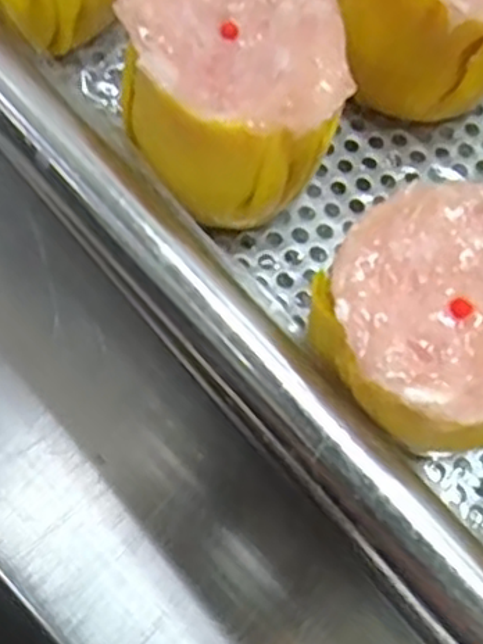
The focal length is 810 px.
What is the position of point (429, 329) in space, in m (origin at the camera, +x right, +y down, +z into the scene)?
(0.025, 0.002, 0.113)

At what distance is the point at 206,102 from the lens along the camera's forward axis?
0.120 meters

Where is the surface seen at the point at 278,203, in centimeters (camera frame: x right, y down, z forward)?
(0.6, -1.9, 13.7)

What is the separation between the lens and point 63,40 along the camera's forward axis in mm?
152

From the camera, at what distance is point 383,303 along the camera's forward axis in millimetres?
113

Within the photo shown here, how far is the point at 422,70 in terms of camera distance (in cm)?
15.1

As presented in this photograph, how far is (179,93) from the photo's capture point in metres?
0.120

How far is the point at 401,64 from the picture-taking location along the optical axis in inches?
5.90

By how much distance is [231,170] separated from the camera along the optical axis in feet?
0.416

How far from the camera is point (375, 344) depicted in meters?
0.111

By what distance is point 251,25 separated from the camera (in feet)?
0.420

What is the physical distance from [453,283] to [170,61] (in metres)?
0.051

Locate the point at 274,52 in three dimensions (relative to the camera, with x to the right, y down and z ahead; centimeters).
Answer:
(0.4, -3.9, 12.6)
